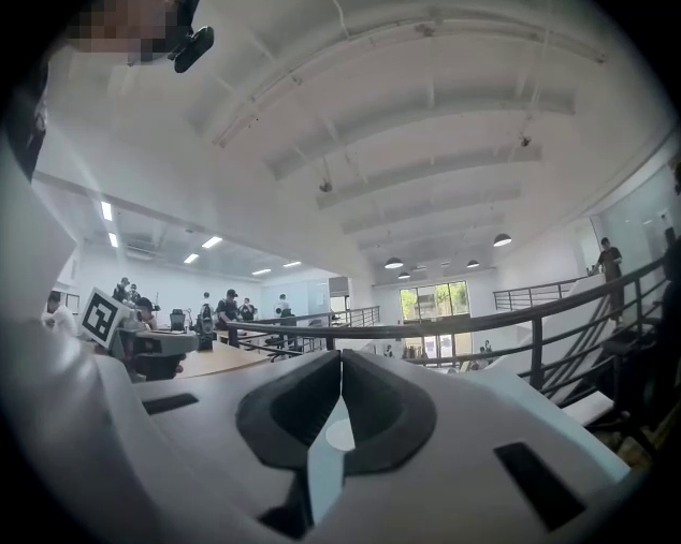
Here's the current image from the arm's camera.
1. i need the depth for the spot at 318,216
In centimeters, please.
roughly 424 cm
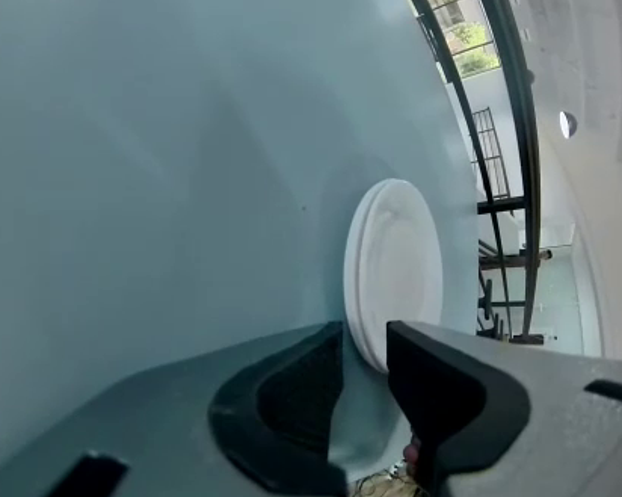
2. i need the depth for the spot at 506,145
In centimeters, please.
roughly 430 cm
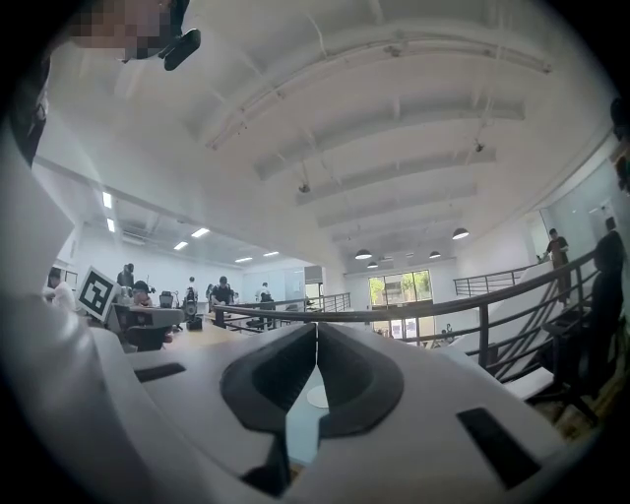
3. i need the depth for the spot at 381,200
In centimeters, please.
roughly 443 cm
